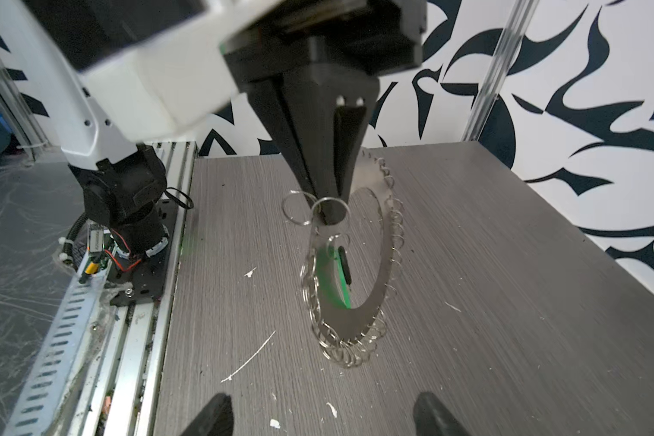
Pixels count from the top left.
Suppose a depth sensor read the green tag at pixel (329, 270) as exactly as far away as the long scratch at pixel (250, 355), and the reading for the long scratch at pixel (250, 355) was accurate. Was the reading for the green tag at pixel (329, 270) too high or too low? too high
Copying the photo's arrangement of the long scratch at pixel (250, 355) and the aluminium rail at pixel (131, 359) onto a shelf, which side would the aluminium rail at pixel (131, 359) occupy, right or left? left
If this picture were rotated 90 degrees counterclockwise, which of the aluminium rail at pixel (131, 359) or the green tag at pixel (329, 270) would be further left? the green tag
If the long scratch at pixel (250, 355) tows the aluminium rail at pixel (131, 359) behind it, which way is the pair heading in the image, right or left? right
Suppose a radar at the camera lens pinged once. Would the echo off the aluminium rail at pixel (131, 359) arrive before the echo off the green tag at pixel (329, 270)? no
